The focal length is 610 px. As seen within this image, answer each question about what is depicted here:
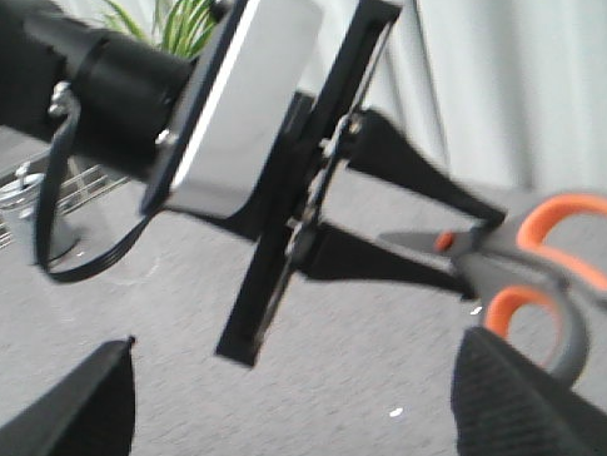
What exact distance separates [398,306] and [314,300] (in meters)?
0.102

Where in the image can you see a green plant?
(173, 11)

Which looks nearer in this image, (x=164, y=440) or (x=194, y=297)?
(x=164, y=440)

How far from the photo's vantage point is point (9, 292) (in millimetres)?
969

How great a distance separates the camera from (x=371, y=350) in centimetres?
59.6

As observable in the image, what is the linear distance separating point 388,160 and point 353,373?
1.202ft

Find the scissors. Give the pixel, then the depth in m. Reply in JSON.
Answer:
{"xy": [555, 267], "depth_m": 0.231}

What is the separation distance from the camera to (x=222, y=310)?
737 mm

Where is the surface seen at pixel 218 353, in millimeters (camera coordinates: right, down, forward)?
(-37, 54, 266)

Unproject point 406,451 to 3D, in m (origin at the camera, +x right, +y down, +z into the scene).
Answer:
(0.079, 0.172, 0.480)

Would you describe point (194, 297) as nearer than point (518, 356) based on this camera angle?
No

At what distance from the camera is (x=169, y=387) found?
637 millimetres

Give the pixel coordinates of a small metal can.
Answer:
(23, 209)

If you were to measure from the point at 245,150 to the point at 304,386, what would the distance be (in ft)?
1.383

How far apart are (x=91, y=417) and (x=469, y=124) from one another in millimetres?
751

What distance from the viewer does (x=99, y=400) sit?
0.093m

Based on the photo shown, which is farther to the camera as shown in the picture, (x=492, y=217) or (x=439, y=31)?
(x=439, y=31)

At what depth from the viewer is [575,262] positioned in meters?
0.224

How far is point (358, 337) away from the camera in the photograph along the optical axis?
616mm

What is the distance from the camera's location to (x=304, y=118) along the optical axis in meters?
0.248
